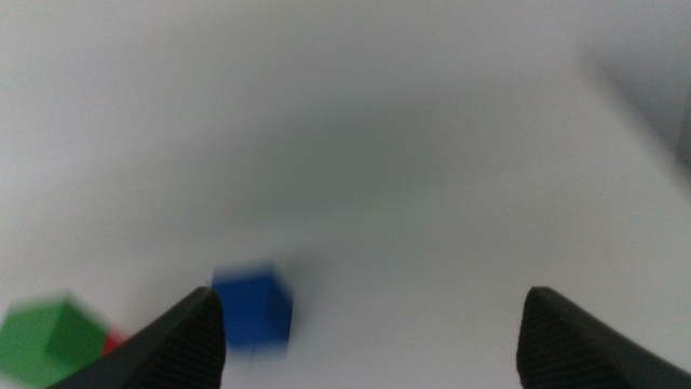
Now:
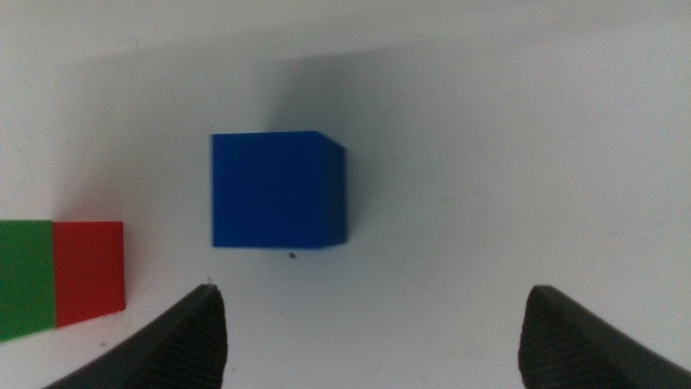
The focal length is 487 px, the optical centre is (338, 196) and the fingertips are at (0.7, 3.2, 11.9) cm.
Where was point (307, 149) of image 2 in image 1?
[263, 288]
